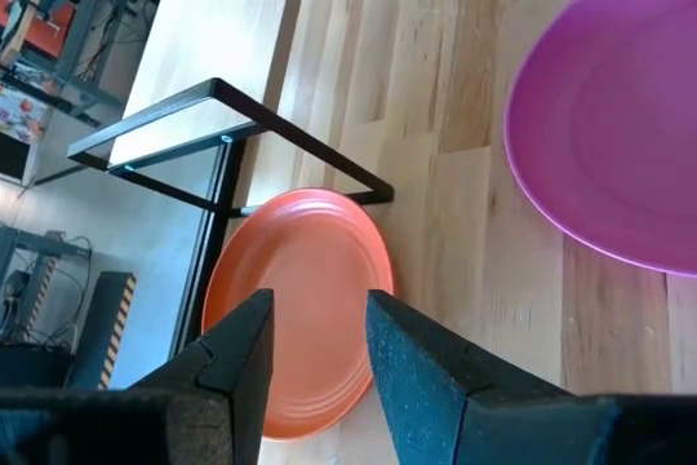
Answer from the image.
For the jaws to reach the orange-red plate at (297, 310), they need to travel 0.1 inches to the left, 4.9 inches down and 8.5 inches forward.
